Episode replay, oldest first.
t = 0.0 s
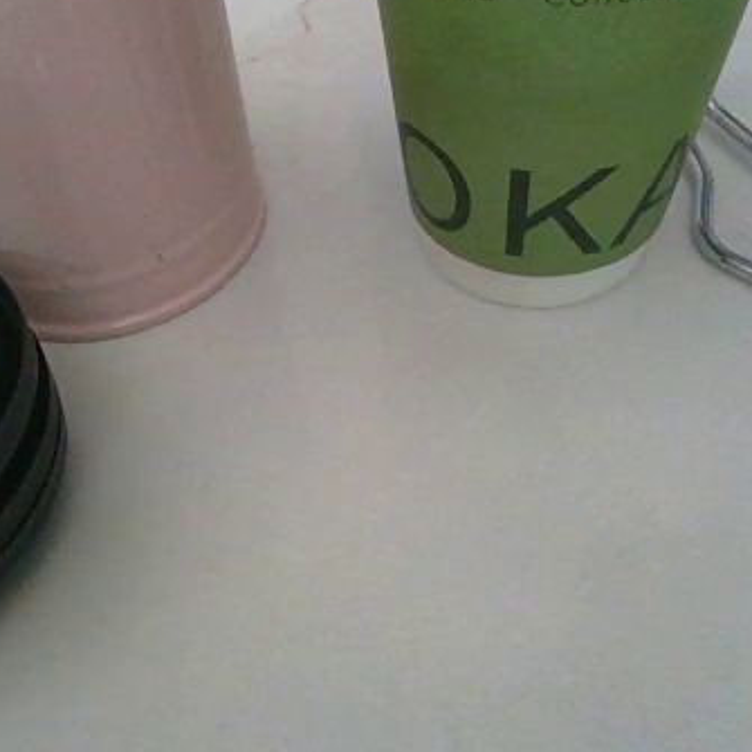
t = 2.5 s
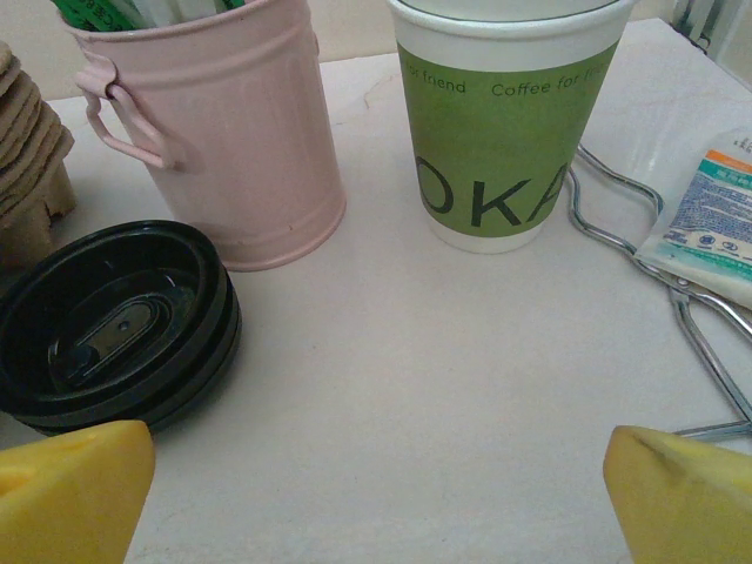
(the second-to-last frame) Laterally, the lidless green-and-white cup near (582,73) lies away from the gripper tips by 4.7 centimetres to the right.
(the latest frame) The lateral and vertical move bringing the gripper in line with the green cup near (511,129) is 4.7 centimetres to the right and 4.7 centimetres up.
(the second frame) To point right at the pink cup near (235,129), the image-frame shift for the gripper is up.
